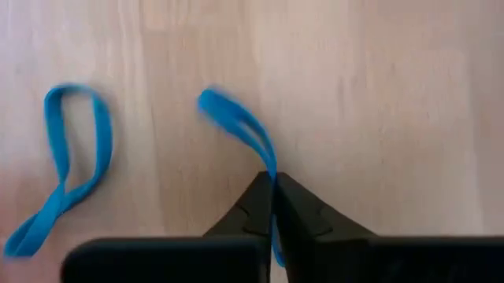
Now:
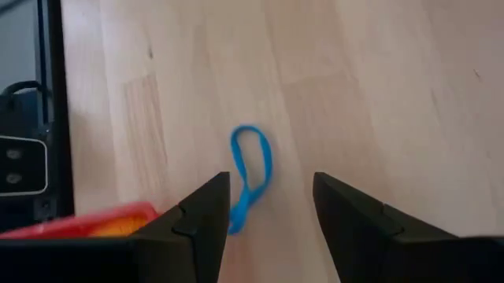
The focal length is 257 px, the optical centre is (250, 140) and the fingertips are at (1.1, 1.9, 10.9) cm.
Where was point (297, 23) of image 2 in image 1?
out of view
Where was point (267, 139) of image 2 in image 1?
[108, 108]
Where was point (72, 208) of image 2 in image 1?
out of view
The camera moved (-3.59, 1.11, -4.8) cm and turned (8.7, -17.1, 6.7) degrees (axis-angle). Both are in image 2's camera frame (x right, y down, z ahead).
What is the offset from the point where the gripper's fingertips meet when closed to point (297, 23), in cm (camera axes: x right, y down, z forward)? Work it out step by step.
Match in image 1: out of view, so can't triangulate
Estimated depth ≈ 17.1 cm
Right of the camera = (x - centre x) * depth / focal length = (297 - 250) * 17.1 / 257 = 3.1 cm
Down from the camera = (y - centre y) * depth / focal length = (23 - 140) * 17.1 / 257 = -7.8 cm
From the fingertips = (right, down, depth) - fingertips = (3.1, -7.8, 17.1) - (1.1, 1.9, 10.9) = (2.0, -9.7, 6.2) cm
Between the fingers? no
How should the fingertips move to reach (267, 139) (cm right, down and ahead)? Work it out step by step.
Match in image 1: (108, 108)
Lens distortion: small
Without the rotation = (108, 108) rotated by (-8.7, 17.1, -6.7) degrees = (196, 159)
Parallax in x = 196 - 267 = -71 px
Pixels from centre = 196 - 250 = -54 px
Depth = (focal length * move right - pixels from centre * move ahead) / parallax = (257 * (-3.59) - (-54) * (-4.8)) / (-71) = (-922.63 - 259.2) / (-71) = -1181.83 / (-71) = 16.6 cm
Right of the camera = (x - centre x) * depth / focal length = (267 - 250) * 16.6 / 257 = 1.1 cm
Down from the camera = (y - centre y) * depth / focal length = (139 - 140) * 16.6 / 257 = -0.1 cm
From the fingertips = (right, down, depth) - fingertips = (1.1, -0.1, 16.6) - (1.1, 1.9, 10.9) = (0.0, -2.0, 5.7) cm
Between the fingers? no
